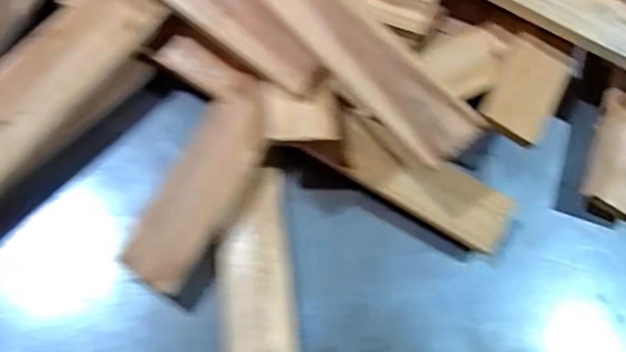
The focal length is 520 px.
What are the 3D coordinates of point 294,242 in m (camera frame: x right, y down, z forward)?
(-0.018, 0.064, 0.498)

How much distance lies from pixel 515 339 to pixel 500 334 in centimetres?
1.4

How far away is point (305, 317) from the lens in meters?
0.476

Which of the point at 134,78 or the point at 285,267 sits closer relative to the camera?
the point at 285,267

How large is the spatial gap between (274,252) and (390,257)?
0.370 feet

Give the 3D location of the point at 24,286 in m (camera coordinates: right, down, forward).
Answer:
(-0.266, 0.102, 0.468)

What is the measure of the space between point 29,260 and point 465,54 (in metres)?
0.470

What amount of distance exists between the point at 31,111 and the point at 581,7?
1.785ft

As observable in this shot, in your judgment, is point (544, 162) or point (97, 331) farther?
point (544, 162)

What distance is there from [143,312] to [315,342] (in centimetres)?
16.1

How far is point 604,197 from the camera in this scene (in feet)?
1.698

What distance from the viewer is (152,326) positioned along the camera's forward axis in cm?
46.8

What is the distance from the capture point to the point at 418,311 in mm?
491

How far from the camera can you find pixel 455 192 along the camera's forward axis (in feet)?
1.651

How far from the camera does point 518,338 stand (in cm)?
48.9

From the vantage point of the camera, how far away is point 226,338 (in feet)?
1.496

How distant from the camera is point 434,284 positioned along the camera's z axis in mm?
503

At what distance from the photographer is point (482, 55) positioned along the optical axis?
0.534 metres

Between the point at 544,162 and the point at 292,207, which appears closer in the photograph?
the point at 292,207

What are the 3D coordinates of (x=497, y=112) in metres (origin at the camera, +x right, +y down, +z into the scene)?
(0.183, -0.063, 0.522)

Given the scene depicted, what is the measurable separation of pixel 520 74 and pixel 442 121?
0.156m
